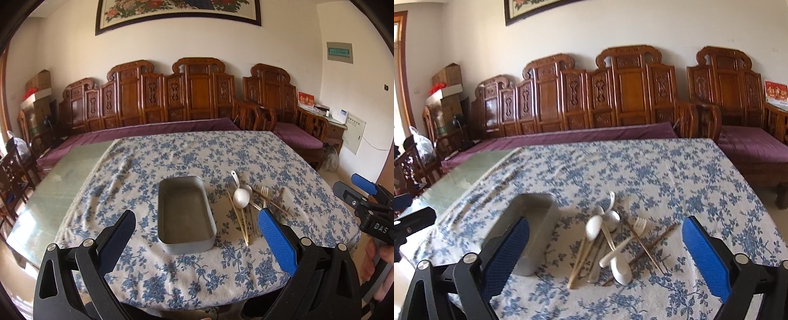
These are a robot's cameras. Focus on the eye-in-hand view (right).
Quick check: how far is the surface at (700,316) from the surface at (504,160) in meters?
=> About 0.923 m
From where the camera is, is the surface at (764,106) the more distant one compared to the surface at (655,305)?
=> Yes
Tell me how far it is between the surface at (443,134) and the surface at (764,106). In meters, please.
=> About 3.039 m
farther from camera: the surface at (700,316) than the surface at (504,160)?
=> No
